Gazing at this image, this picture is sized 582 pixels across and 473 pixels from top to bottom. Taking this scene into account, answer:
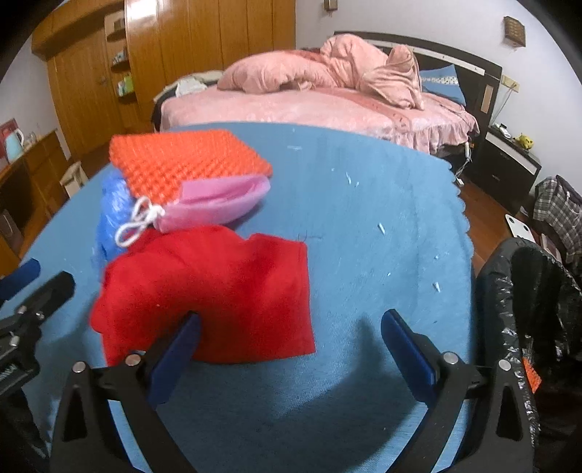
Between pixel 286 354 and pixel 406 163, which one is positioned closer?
pixel 286 354

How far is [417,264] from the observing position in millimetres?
150

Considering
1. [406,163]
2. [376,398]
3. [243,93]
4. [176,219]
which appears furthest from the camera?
[243,93]

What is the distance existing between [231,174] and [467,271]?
21.9cm

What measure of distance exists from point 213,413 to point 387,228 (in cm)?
18.2

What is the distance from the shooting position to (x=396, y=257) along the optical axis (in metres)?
0.155

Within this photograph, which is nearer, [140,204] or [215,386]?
[215,386]

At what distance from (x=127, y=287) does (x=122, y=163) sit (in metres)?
0.101

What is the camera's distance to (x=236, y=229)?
176mm

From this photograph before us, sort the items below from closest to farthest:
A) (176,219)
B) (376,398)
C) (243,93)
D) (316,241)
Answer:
(376,398) → (176,219) → (316,241) → (243,93)

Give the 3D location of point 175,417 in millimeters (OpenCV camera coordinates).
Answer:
(-63, 93, 84)

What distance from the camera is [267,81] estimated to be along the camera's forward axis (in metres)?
0.713

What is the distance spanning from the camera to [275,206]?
194 millimetres

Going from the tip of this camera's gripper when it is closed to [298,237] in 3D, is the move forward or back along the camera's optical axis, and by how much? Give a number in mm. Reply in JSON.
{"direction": "forward", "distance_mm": 40}

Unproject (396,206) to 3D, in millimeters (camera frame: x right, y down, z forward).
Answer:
(101, -40, 195)

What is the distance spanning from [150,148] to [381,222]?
0.665 feet

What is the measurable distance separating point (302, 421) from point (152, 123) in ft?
6.317

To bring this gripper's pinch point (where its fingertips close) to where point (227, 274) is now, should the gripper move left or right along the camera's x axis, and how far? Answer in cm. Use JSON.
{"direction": "left", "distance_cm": 3.4}

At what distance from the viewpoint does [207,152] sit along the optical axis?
17.7 cm

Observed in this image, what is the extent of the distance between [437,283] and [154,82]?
3.148 m

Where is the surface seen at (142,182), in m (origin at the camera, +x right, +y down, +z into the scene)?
(-0.101, -0.045, 0.123)

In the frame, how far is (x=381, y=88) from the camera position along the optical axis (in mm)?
700

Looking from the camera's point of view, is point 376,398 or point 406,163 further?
point 406,163

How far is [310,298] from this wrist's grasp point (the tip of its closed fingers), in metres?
0.014

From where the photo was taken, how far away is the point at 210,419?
0.281 feet

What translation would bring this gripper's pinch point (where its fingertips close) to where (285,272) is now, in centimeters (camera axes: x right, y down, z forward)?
(-0.4, -2.2, 0.3)

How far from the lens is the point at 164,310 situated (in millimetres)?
92
